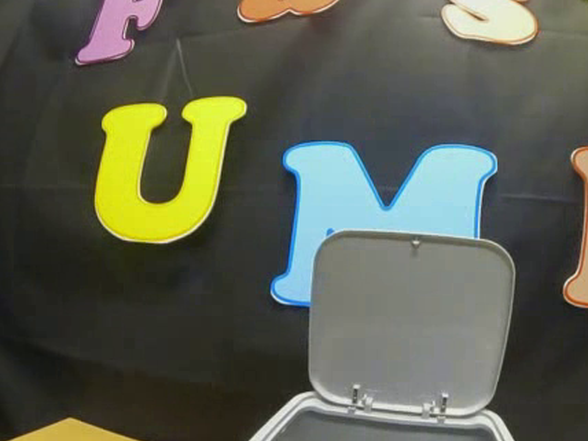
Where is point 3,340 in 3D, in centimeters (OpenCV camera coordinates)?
(-67.8, 27.6, 80.7)

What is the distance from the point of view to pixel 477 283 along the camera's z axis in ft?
1.224

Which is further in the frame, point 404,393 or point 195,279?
point 195,279

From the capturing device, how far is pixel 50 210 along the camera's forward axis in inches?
32.66

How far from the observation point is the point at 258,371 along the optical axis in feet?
2.196

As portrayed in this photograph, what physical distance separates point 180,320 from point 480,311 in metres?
0.519

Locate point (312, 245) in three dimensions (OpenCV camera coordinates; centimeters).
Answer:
(2.9, 4.3, 68.0)

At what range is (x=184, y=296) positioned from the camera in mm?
726

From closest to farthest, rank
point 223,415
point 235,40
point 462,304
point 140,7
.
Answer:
point 462,304 < point 223,415 < point 235,40 < point 140,7

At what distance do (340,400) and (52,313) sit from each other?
664 mm

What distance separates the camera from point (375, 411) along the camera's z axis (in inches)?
15.73

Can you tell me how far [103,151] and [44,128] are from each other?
0.229 meters

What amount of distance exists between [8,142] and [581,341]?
4.226ft

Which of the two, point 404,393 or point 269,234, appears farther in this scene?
point 269,234

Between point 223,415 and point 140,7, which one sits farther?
point 140,7

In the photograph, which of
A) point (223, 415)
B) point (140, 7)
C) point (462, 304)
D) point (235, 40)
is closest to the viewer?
point (462, 304)

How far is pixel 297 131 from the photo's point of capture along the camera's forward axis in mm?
736

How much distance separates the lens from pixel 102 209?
79.5 centimetres

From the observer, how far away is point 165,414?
0.702 metres

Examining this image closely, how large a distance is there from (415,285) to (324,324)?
0.329 ft

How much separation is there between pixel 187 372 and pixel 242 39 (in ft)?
2.388

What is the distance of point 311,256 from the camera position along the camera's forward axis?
2.223ft

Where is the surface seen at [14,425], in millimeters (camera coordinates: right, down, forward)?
(-641, 472, 719)
